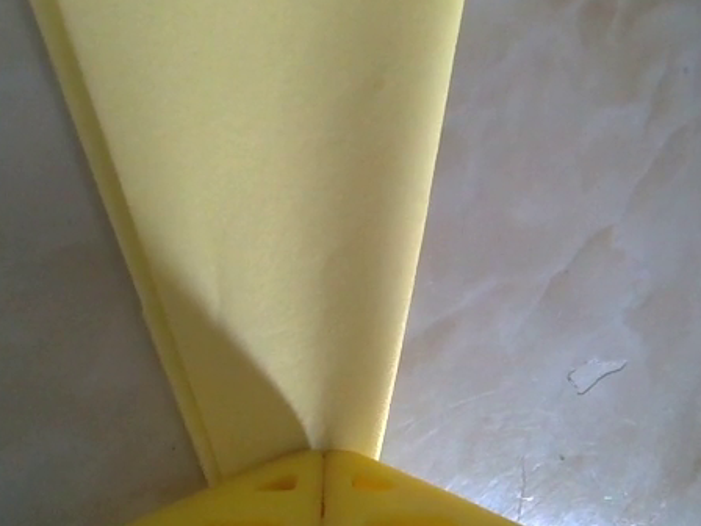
Query: How far is it from the sheet seen at [282, 177] over to the surface at [418, 80]?
Result: 2.3 cm
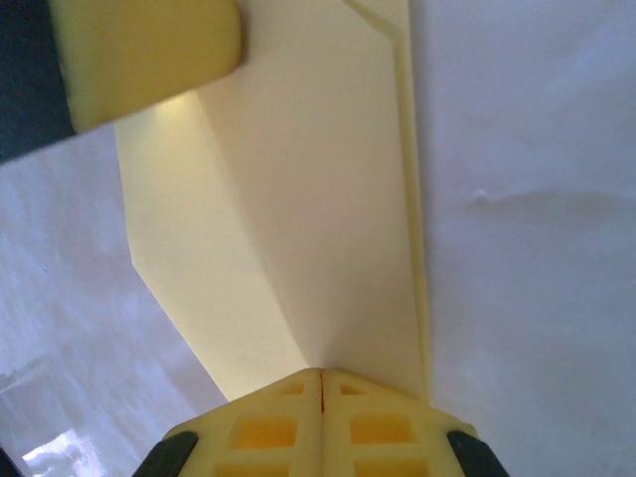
Query: How far is it from the paper seen at [299, 199] over to the surface at [191, 188]?
Result: 3.7 cm
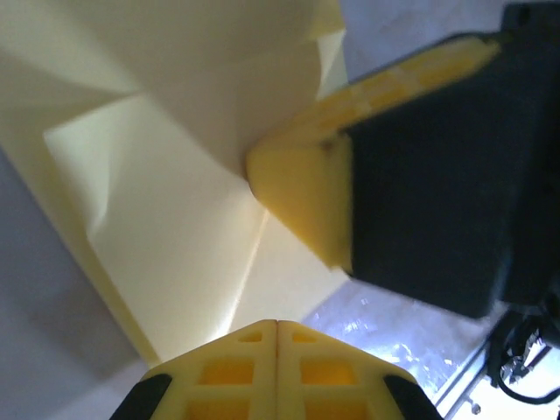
Query: How far is it from the sheet seen at [166, 227] over to the surface at [297, 382]?
Result: 5.0 cm
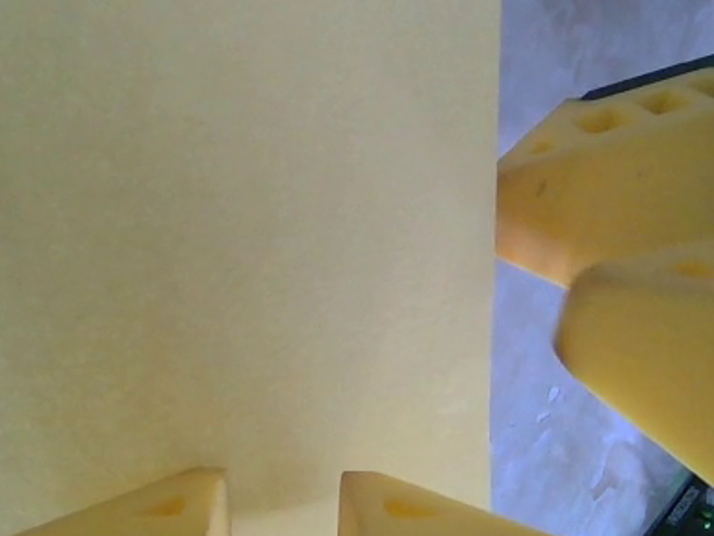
Query: How far is it from the surface at [52, 188] over to the surface at [364, 286]?
Result: 5.4 cm
